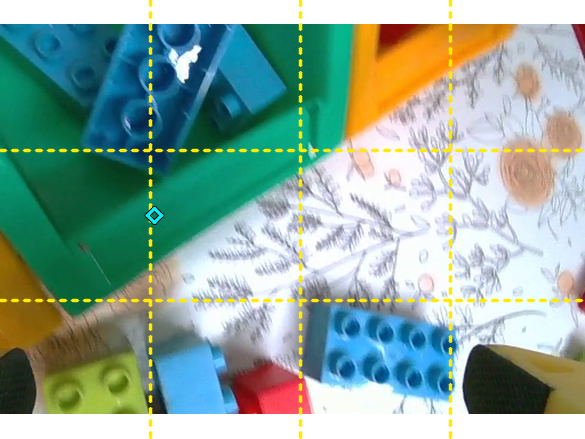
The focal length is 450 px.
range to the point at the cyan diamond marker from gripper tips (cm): 6.5
